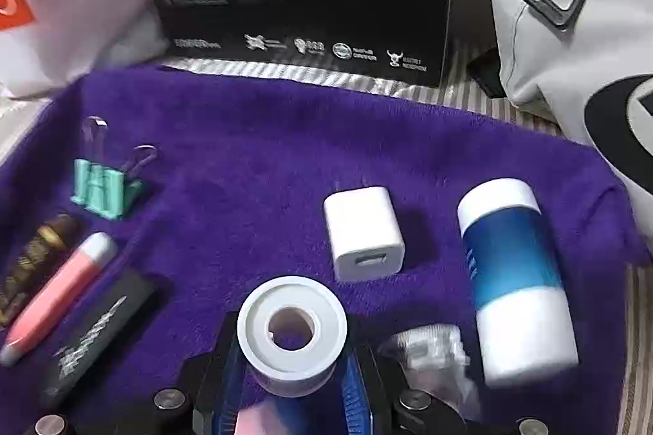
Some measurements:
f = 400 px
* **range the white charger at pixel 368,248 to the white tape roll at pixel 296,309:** 4.9 cm.
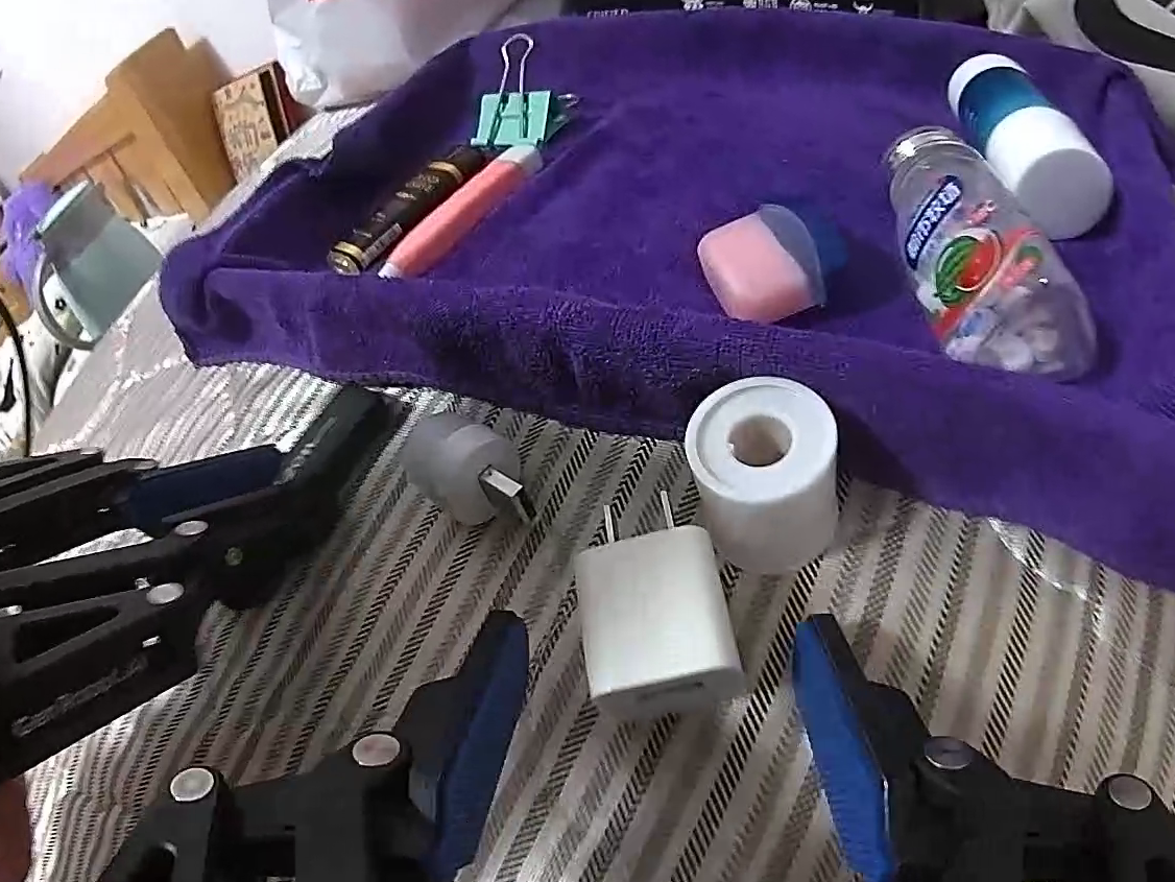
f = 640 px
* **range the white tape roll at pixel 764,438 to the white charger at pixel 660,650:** 4.5 cm.
